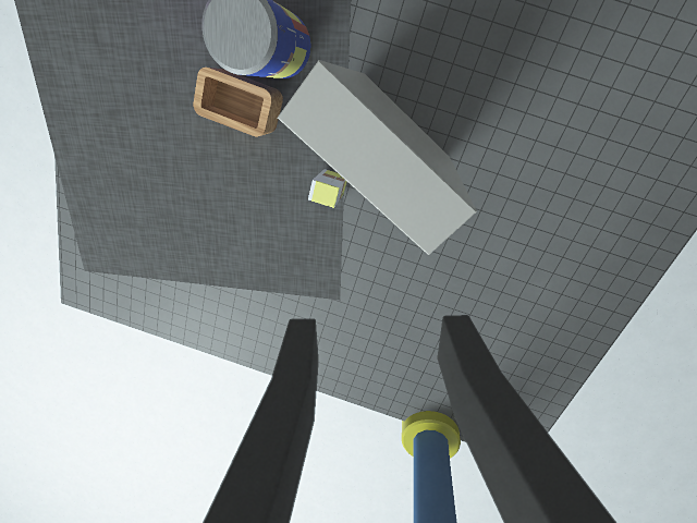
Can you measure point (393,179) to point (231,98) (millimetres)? 299
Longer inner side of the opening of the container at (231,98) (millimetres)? 67
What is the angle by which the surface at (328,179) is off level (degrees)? 89
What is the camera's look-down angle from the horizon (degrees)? 65
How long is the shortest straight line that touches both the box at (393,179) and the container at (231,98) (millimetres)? 68
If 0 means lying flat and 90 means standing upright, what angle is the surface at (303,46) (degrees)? 90
